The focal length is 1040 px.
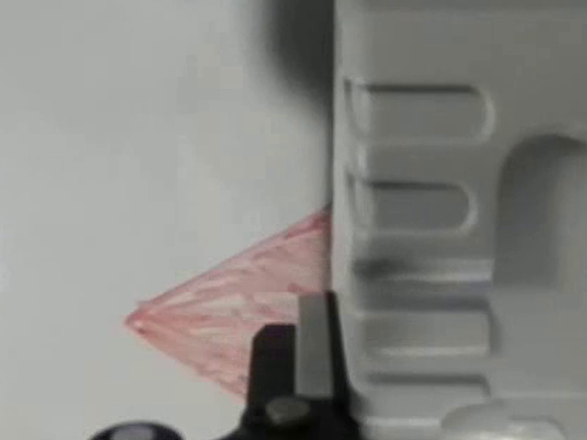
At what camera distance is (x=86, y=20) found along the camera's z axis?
17.2cm

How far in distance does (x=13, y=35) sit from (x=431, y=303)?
8.4 centimetres

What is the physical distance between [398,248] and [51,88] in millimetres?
76

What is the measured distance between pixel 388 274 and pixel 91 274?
88mm

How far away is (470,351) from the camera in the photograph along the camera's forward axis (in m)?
0.14

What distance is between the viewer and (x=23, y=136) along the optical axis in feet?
0.60

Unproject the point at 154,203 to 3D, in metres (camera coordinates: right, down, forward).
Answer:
(-0.026, -0.003, 0.197)

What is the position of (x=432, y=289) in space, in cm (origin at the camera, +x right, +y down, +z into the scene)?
(1.8, 0.9, 13.3)

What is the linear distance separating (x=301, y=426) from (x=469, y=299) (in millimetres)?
29

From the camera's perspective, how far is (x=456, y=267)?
133mm

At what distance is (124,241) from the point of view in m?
0.20

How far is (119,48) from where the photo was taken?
0.578ft

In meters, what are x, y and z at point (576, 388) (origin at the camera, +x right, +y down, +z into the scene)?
(0.038, 0.023, 0.138)

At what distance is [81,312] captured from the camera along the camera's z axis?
0.21m

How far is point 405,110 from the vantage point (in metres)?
0.13

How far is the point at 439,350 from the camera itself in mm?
135
